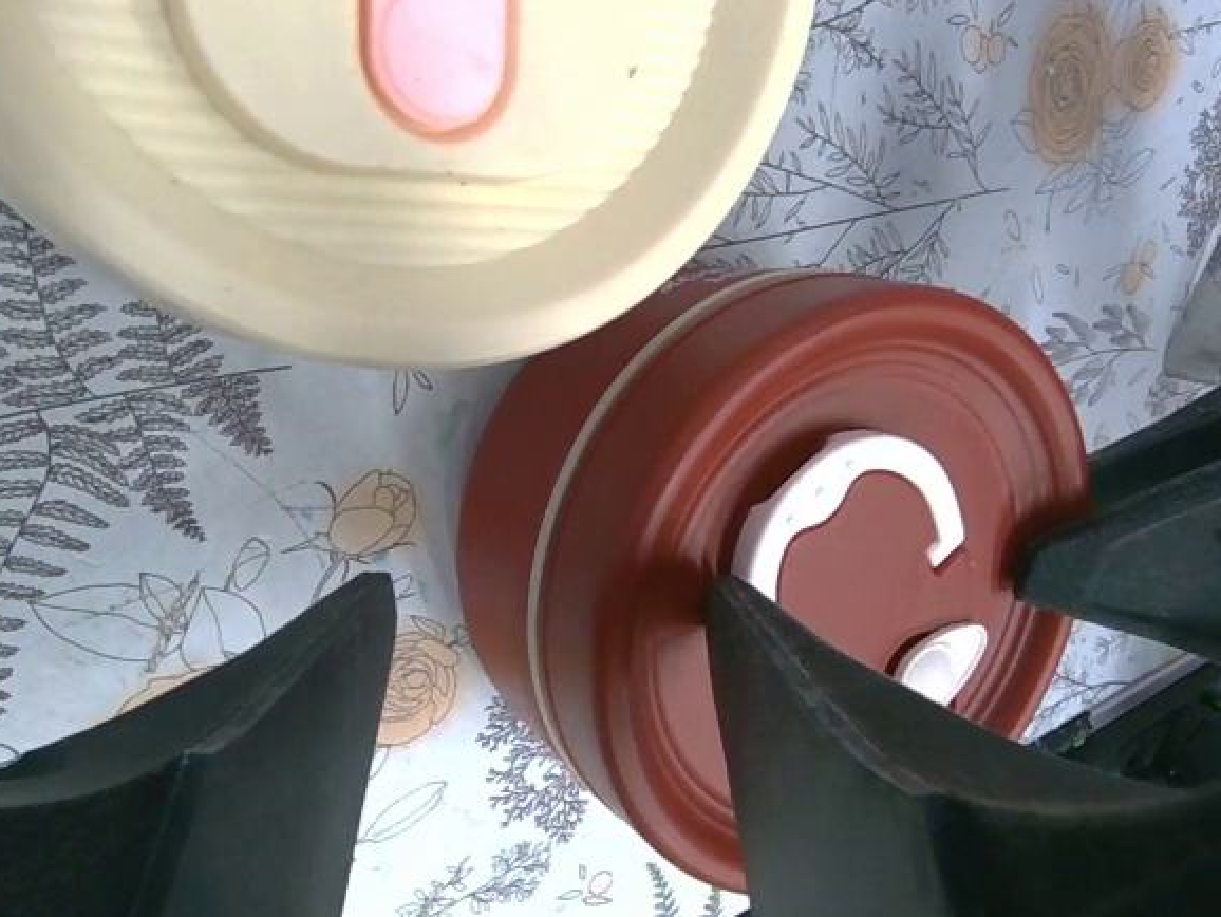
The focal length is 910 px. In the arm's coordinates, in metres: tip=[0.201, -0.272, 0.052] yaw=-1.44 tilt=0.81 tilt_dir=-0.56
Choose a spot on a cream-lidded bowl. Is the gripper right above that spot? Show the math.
Cream-lidded bowl: pixel (396, 159)
Spot straight below the gripper: (553, 591)
Offset right in the picture ~ -0.032 m
Offset up in the picture ~ 0.065 m
Picture right, in the arm's axes = (cos(yaw), sin(yaw)) = (cos(-1.44), sin(-1.44)) = (0.130, -0.991)
Picture up, in the arm's axes = (-sin(yaw), cos(yaw)) = (0.991, 0.130)
Move = offset right * picture right + offset up * picture up = -0.032 * (0.130, -0.991) + 0.065 * (0.991, 0.130) = (0.060, 0.040) m
Goal = tip + move = (0.201, -0.272) + (0.060, 0.040) = (0.261, -0.232) m
Length of the move = sqrt(0.060**2 + 0.040**2) = 0.072 m
Lined up (within 0.02 m)? 0.072 >= 0.02, so no
